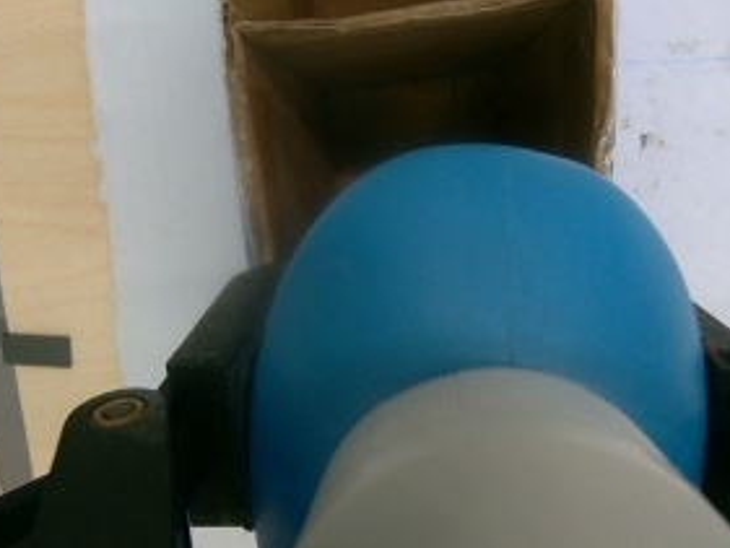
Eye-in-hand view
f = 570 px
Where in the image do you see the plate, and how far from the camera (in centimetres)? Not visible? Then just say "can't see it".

can't see it

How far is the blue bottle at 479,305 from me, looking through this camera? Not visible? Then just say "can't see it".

6.8 centimeters

